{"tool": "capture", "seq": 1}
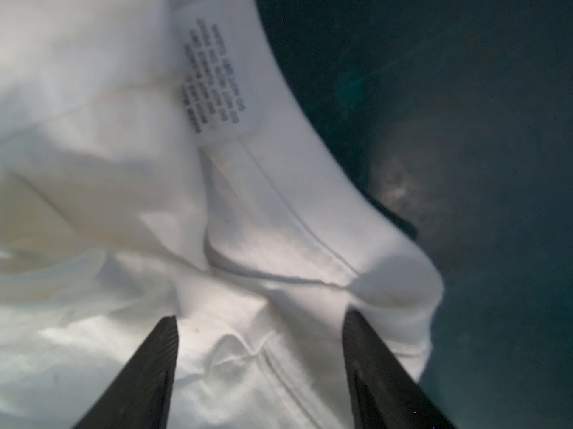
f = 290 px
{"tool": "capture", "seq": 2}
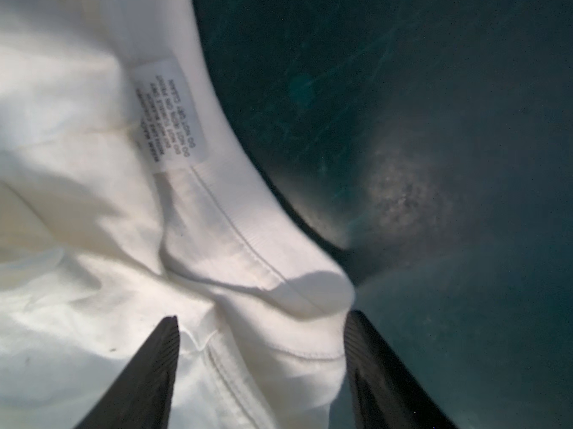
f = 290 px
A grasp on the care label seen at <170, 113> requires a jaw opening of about 0.6 inches.
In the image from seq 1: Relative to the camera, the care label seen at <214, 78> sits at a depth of 2.7 inches.
